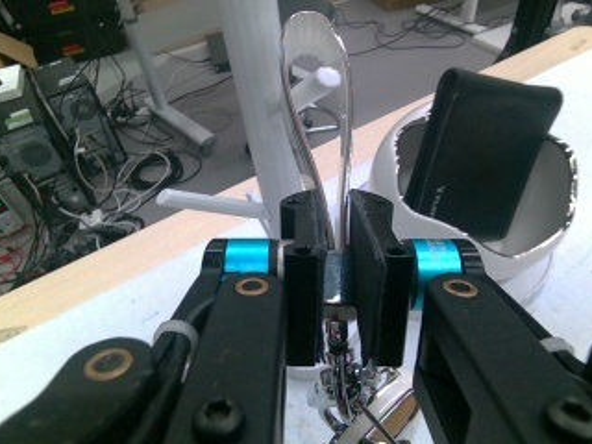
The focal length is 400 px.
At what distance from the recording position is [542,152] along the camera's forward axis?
0.279 meters

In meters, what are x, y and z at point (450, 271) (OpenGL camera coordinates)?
(0.033, -0.010, -0.084)

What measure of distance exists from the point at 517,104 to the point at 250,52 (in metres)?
0.194

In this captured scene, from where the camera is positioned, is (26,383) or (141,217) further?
(141,217)

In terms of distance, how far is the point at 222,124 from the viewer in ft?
5.651

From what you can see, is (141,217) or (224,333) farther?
(141,217)

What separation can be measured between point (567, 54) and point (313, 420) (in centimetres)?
59.4

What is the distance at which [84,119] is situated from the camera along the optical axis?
1.429 meters

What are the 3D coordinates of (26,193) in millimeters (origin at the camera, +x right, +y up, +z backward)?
(-844, 90, -1255)

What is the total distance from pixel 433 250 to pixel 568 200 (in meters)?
0.227

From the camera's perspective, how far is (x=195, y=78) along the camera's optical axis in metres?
2.055

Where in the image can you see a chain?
[339, 389]

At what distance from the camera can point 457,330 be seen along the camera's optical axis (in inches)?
2.49

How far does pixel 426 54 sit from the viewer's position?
6.759 feet

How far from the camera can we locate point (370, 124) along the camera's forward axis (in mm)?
491

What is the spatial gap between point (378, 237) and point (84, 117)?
1590mm

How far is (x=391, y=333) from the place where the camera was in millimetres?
86

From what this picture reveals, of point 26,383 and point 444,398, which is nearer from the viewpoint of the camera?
point 444,398
